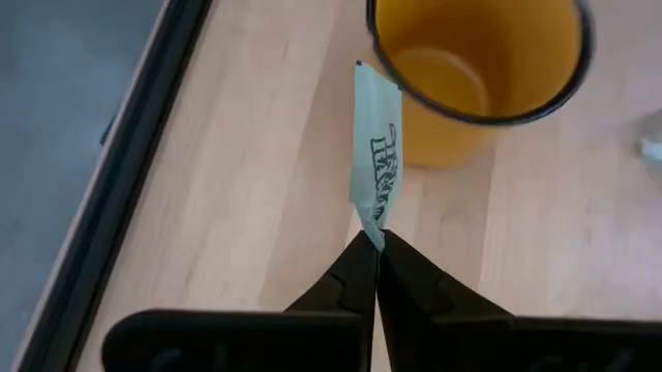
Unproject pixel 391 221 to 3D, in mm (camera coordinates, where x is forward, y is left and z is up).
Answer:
(240, -41, -23)

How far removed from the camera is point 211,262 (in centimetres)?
22.6

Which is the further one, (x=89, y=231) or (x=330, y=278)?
(x=89, y=231)

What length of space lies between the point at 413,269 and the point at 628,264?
10.19 inches

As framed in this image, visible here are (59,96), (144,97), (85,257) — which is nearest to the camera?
(85,257)

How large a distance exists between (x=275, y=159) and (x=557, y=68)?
0.595ft

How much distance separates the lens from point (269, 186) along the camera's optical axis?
0.241m

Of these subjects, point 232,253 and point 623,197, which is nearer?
point 232,253

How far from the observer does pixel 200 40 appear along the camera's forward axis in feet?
0.868

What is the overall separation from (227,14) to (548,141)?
27.7 cm

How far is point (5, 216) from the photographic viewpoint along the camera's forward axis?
0.862 meters

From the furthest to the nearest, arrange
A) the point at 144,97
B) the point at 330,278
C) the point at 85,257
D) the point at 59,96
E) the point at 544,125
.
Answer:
1. the point at 59,96
2. the point at 544,125
3. the point at 144,97
4. the point at 85,257
5. the point at 330,278

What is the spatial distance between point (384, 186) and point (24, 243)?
1.110 meters

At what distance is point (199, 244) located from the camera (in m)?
0.228

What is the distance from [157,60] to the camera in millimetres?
242

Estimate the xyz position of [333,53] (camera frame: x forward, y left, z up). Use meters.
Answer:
(0.269, 0.001, 0.110)

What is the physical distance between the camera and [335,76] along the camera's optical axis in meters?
0.264

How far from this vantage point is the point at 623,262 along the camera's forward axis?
242mm

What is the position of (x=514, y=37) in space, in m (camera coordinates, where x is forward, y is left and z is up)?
(0.204, -0.111, 0.094)

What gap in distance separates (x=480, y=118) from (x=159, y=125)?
0.699 ft

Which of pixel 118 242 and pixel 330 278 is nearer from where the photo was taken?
pixel 330 278

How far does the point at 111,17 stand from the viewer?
0.997 meters

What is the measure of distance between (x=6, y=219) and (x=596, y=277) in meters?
1.209
